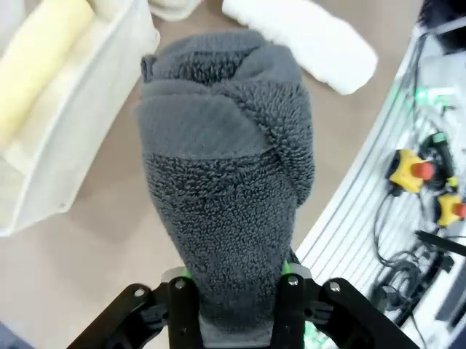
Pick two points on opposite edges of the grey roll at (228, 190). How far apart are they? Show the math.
Actual span ~ 5.9 cm
Endpoints: (152, 198), (312, 182)
Span in the image = sqrt((312 - 152)**2 + (198 - 182)**2) = 161 px
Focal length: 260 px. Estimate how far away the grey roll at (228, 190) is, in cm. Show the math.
Depth = focal length * actual span / span in the image = 260 * 5.9 / 161 = 9.5 cm
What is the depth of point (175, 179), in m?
0.085
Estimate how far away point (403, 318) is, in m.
0.583
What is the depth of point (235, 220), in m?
0.091
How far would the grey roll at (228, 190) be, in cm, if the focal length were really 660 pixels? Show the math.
Depth = focal length * actual span / span in the image = 660 * 5.9 / 161 = 24.2 cm
